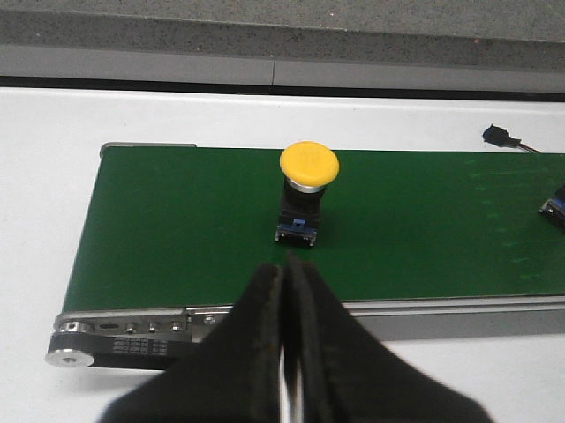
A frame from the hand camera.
[INFO] distance camera to the point at [517, 392]: 34.1 centimeters
[INFO] 3D distance between the point at [76, 122] and the point at [137, 80]: 9.1 centimeters
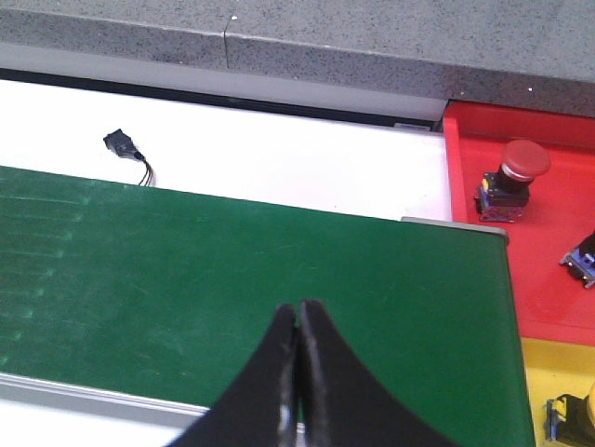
[INFO] distance camera to the point at [443, 134]: 48.2 centimeters
[INFO] 3D distance between the point at [259, 377] and the point at [487, 259]: 27.1 centimeters
